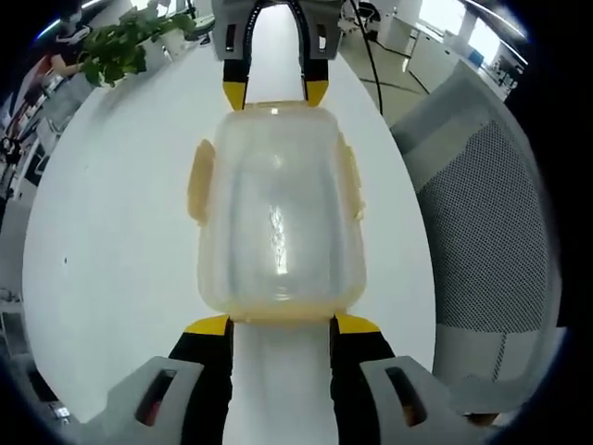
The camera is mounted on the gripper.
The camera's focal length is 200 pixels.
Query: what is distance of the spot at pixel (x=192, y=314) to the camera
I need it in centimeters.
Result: 17.1 cm
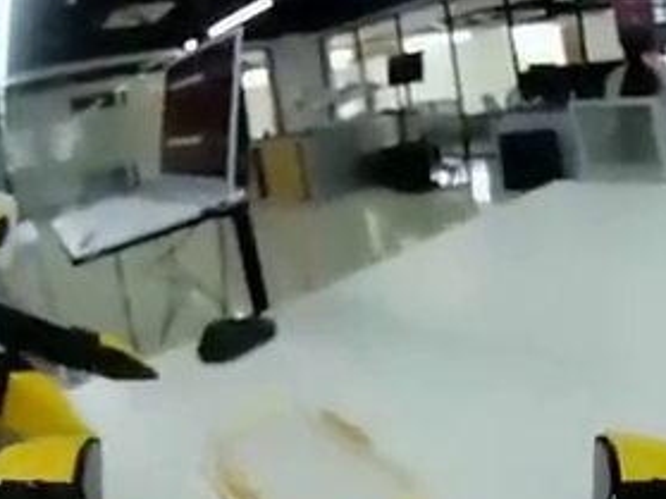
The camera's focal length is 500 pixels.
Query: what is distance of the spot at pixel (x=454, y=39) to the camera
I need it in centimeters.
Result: 499.2 cm
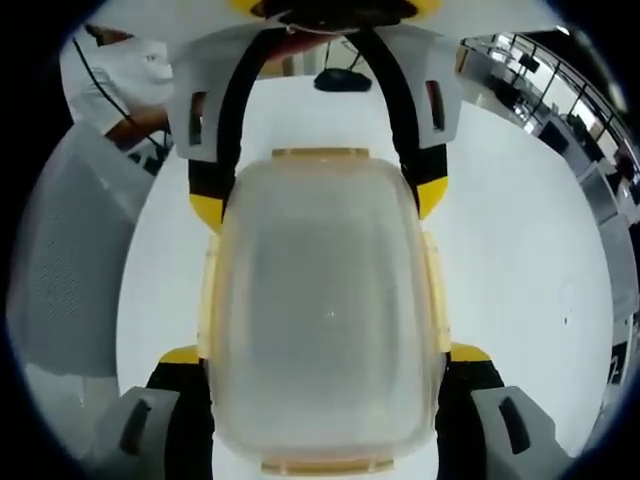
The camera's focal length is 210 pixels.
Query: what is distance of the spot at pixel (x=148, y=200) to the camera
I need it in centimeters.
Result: 19.9 cm
